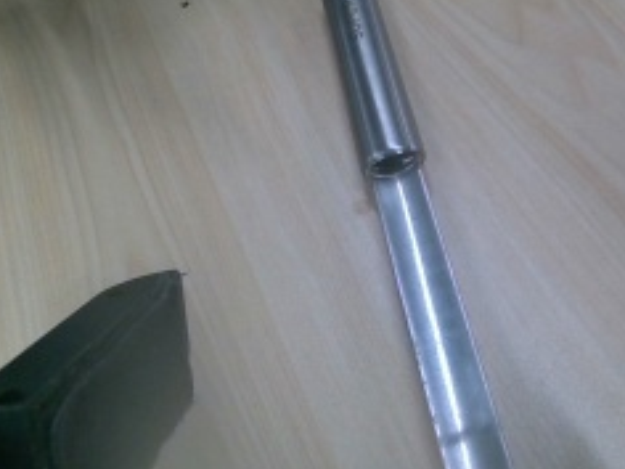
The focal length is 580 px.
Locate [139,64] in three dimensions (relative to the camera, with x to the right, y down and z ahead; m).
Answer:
(-0.073, -0.073, 0.264)

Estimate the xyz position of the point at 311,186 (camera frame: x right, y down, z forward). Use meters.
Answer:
(0.000, -0.017, 0.208)

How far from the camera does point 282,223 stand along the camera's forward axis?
0.664ft

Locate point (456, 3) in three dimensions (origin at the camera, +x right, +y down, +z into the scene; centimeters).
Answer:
(6.1, -9.7, 23.8)

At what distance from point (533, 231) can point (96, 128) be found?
0.581 ft

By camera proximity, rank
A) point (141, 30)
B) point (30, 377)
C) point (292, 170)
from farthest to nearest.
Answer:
point (141, 30) → point (292, 170) → point (30, 377)

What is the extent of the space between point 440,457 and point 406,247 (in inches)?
2.53

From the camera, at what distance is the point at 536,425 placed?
14.8cm

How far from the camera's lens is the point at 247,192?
213 millimetres

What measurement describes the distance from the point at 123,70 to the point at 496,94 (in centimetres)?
15.9

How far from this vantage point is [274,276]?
7.56 inches

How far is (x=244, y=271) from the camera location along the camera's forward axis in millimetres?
196

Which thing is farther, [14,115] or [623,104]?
[14,115]

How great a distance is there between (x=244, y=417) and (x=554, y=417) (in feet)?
0.289

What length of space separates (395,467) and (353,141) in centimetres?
11.5

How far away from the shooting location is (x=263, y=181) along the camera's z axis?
0.702ft

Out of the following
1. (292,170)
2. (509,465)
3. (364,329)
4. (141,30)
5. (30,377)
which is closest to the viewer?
(30,377)

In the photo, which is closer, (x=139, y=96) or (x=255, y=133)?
(x=255, y=133)

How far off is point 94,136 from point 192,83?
0.145 ft

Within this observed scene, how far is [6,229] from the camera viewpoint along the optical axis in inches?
9.14

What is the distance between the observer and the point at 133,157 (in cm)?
23.5

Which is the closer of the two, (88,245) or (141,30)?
(88,245)

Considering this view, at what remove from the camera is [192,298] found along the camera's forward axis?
19.6 centimetres
